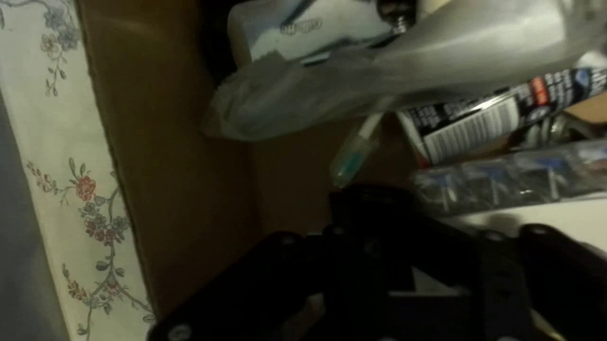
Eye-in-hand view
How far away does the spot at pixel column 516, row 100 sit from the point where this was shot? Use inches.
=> I'd say 5.4 in.
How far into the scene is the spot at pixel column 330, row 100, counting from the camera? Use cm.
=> The camera is 13.1 cm from the spot at pixel column 330, row 100.
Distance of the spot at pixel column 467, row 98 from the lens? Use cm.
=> Estimated at 13.6 cm.
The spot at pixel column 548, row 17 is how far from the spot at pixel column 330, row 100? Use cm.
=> Estimated: 7.4 cm.
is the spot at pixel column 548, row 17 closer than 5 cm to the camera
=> No
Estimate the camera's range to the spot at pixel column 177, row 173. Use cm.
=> Estimated at 14.4 cm.
